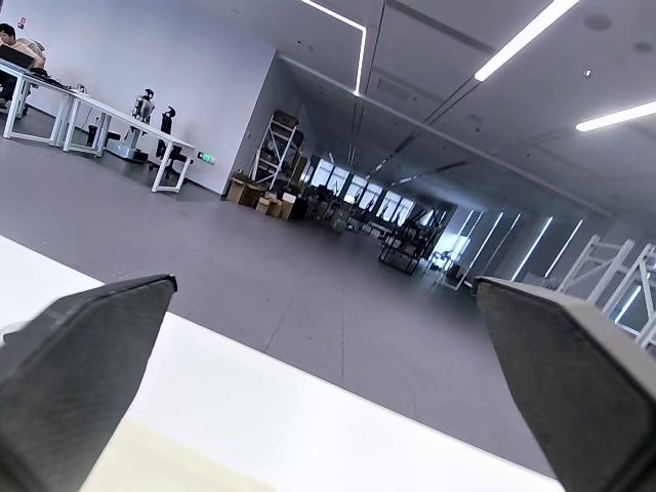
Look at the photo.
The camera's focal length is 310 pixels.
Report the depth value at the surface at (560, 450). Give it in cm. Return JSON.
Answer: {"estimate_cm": 6.1}
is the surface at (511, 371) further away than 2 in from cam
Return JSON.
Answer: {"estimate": true}
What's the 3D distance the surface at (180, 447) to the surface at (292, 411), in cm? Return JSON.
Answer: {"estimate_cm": 12.4}
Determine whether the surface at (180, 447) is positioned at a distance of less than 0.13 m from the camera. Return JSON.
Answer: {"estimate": false}
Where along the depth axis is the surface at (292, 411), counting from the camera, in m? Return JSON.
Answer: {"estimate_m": 0.354}
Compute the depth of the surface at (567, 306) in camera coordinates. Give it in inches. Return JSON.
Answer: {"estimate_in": 2.4}
